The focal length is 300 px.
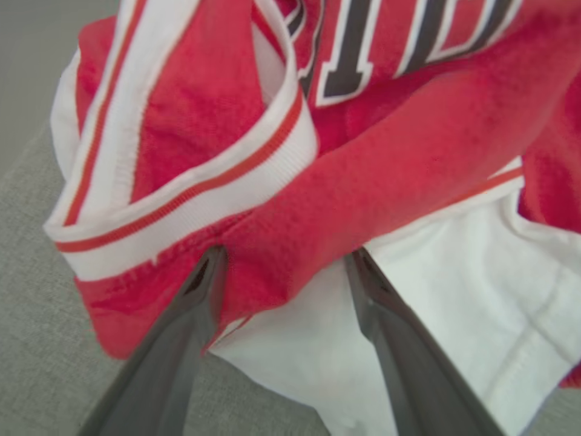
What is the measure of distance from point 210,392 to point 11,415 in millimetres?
67

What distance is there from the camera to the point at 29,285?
0.11 metres

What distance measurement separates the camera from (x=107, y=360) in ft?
0.33

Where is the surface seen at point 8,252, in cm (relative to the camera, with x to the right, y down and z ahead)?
(-10.8, 1.3, 10.9)

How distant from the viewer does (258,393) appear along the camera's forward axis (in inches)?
4.16

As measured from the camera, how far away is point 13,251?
110mm

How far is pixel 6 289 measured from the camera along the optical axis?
0.10 metres

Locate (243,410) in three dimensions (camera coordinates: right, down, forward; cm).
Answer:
(-1.7, 7.1, 10.4)

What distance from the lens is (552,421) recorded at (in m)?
0.11

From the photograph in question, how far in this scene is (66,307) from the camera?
0.10 m

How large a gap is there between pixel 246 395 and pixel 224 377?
0.01 meters

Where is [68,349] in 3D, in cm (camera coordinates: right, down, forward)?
(-7.9, 4.6, 10.0)

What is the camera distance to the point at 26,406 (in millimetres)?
93

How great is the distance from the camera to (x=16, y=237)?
11.2 centimetres
